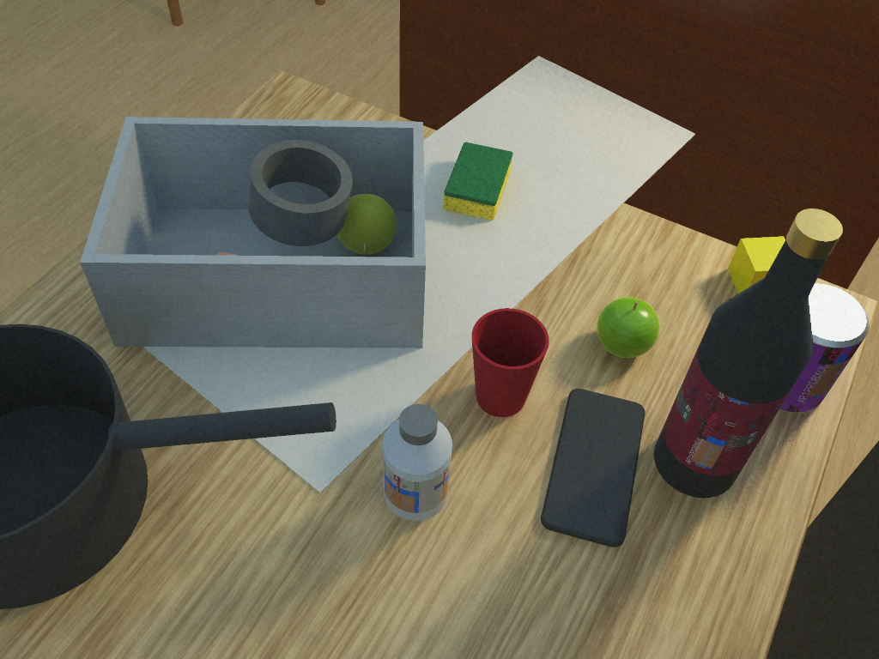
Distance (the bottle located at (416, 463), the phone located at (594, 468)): 18 centimetres
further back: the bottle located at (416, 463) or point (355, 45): point (355, 45)
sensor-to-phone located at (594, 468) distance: 79 centimetres
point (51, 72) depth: 214 centimetres
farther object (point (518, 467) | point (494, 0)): point (494, 0)
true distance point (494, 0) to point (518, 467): 79 centimetres
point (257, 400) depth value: 83 centimetres
